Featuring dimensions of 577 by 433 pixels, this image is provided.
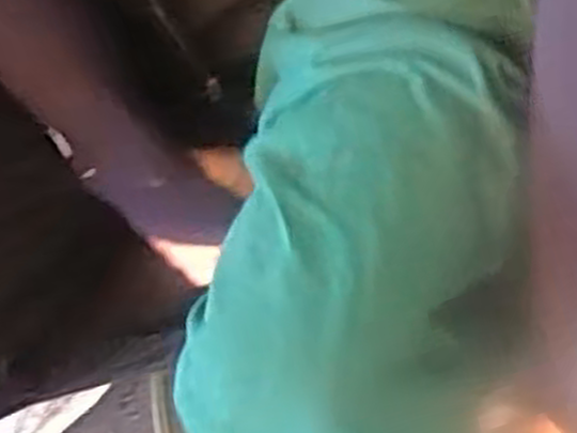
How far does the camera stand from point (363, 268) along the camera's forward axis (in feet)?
1.209

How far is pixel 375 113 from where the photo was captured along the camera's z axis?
384mm

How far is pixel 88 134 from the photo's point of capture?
1.601 feet

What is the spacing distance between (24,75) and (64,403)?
0.365 meters

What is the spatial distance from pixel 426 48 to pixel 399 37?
0.014m

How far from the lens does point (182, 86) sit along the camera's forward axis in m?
0.486

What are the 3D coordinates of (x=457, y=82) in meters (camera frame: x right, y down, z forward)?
(0.080, -0.064, 0.383)

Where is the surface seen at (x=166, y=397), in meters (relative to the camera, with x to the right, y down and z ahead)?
(-0.098, 0.161, 0.828)

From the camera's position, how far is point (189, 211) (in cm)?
48.5

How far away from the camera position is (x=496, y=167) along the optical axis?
38.7cm

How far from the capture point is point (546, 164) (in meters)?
0.415

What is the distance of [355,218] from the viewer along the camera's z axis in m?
0.372

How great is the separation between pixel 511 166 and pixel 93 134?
228 millimetres

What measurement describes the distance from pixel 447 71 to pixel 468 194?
0.196 ft

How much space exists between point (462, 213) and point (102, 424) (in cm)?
55.0

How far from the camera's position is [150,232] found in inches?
19.28

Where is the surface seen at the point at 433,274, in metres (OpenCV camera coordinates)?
(0.067, 0.026, 0.376)
